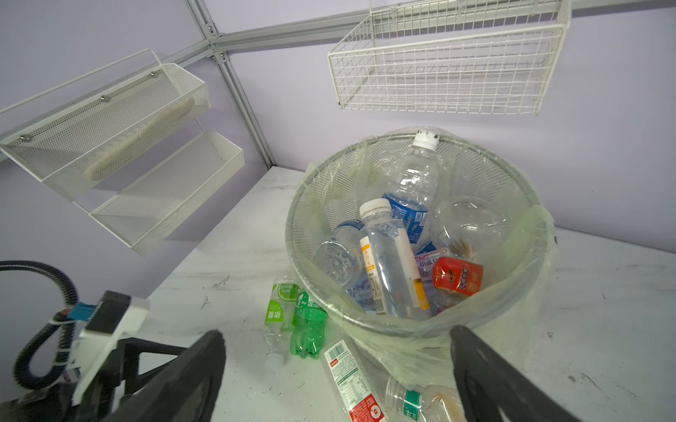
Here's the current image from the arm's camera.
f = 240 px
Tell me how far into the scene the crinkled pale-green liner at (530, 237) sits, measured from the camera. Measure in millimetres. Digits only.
209

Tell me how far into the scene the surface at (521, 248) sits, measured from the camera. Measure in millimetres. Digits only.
213

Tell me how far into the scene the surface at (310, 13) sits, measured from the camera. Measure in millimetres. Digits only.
485

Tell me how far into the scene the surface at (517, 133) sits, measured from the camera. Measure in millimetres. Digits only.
442

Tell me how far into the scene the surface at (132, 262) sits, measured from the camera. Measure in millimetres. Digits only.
618

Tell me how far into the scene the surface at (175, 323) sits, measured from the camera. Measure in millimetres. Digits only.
557

